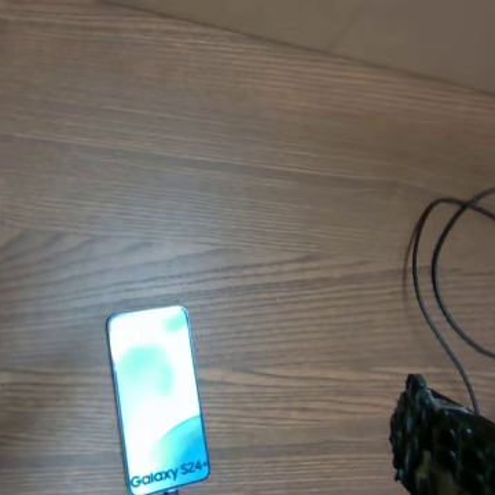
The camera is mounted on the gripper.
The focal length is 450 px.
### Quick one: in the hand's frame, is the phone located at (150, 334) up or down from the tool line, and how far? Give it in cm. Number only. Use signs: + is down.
18.1

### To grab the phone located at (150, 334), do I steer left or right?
left

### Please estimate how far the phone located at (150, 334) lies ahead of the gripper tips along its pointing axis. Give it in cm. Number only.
26.5

